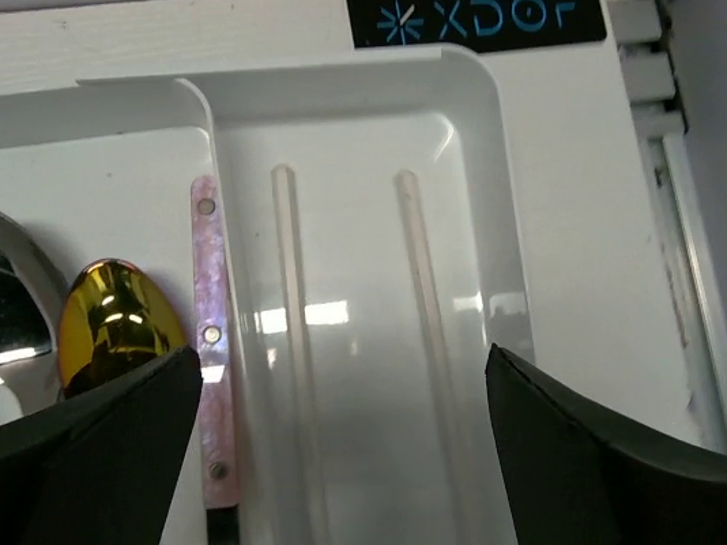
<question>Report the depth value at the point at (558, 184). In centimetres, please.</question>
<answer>It's roughly 22cm from the lens.</answer>
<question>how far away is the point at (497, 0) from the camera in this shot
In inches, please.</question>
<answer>The depth is 9in.</answer>
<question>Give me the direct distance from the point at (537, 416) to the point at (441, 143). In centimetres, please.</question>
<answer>Close to 14cm.</answer>
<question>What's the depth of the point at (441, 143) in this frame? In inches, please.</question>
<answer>Roughly 9in from the viewpoint.</answer>
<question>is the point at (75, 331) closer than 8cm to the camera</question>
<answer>no</answer>
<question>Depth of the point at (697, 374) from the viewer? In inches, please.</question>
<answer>Looks like 9in.</answer>
